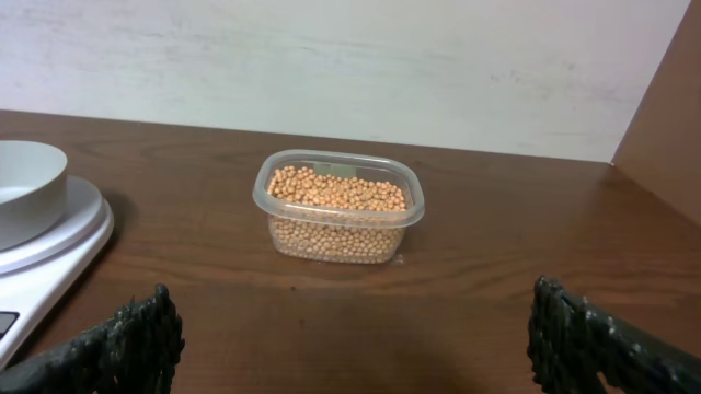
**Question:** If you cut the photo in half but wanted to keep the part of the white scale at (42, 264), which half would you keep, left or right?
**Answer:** Left

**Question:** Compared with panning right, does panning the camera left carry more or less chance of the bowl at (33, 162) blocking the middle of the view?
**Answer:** More

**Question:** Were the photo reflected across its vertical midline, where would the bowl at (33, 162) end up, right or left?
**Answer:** Right

